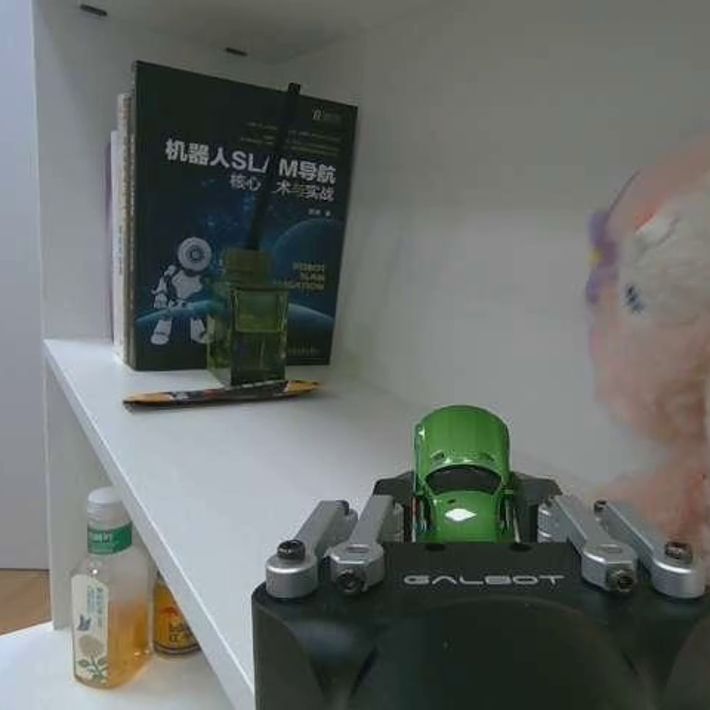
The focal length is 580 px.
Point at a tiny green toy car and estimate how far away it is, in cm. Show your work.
Position in the image: (463, 469)
Edge pixels: (414, 475), (510, 472)
Span in pixels = sqrt((510 - 414)^2 + (475 - 472)^2) = 96 px
Actual span ≈ 3.6 cm
Depth = focal length * actual span / span in pixels = 580 * 3.6 / 96 = 21.8 cm
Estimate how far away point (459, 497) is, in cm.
20.4
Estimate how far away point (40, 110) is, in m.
0.553
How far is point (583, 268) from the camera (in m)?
0.360
